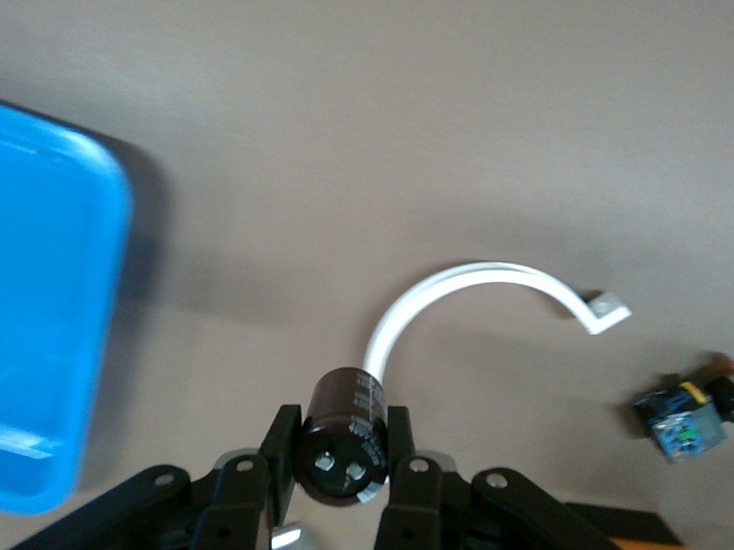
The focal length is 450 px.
Is the camera closer to the surface at x=171, y=386 than to the curved white strip located at x=482, y=281? -> Nope
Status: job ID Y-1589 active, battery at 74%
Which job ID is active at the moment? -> The active job ID is Y-1589.
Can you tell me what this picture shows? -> A black gripper holds a dark cylindrical component with two metal terminals above a plain greyish surface, with a curved pale strip, part of a blue tray-like object and a small electronic-looking item nearby.
Check: the surface at x=40, y=24 nearer than 40 centimetres to camera? -> Yep
Estimate how far from the lens the point located at x=342, y=435 is. Report lengths in cm. -> Approx. 13.8 centimetres
Estimate depth: the surface at x=586, y=127. Report lengths in cm. -> Approx. 26.7 centimetres
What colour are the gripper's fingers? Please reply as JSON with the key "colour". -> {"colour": "black"}
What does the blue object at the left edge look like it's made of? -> Shiny plastic
